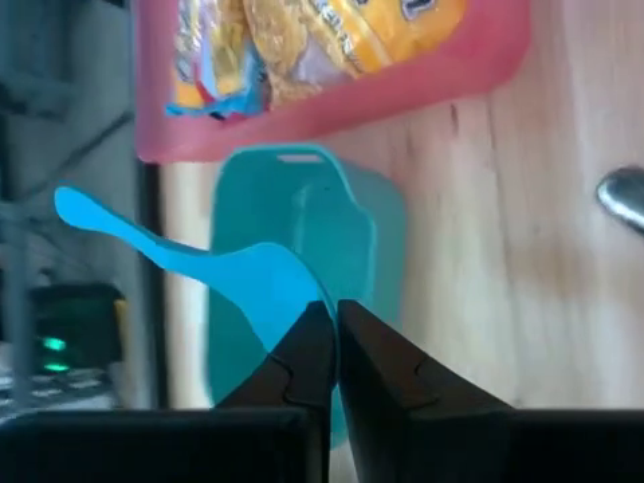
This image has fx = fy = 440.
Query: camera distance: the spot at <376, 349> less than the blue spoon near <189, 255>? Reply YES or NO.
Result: YES.
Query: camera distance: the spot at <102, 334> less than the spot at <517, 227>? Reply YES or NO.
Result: NO.
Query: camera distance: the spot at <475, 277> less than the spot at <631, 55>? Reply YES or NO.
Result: NO.
